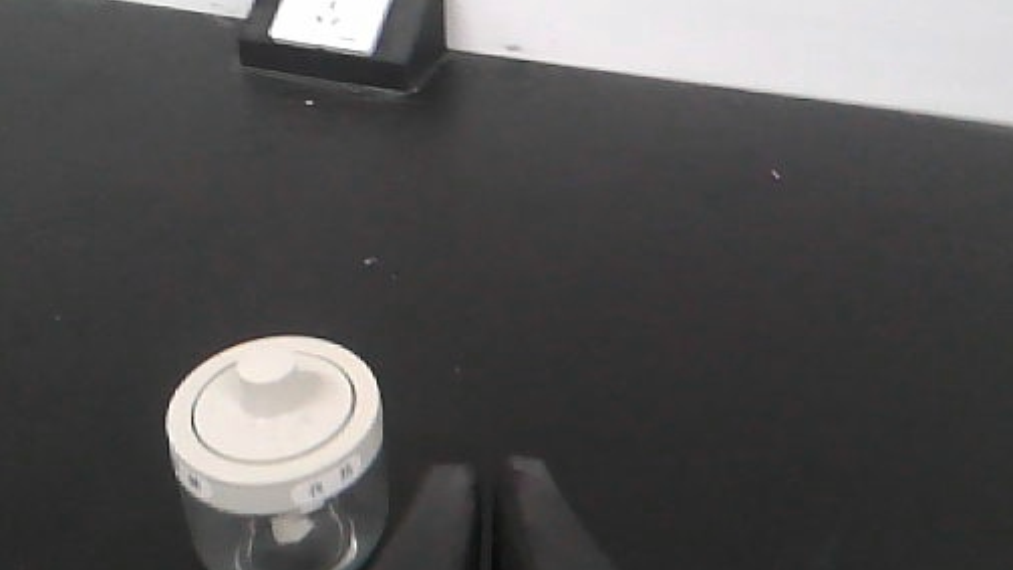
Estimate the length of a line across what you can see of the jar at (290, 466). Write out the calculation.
Real size ≈ 7.3 cm
Edge pixels: (178, 479), (380, 456)
Size in pixels = √((380 - 178)² + (479 - 456)²) = 203 px
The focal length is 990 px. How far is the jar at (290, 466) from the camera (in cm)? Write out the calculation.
Depth = focal length × real size / size in pixels = 990 × 7.3 / 203 = 35.6 cm
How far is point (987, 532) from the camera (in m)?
0.433
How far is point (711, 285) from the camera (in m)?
0.574
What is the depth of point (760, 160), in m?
0.687
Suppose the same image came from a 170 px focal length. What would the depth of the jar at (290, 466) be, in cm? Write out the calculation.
Depth = focal length × real size / size in pixels = 170 × 7.3 / 203 = 6.1 cm
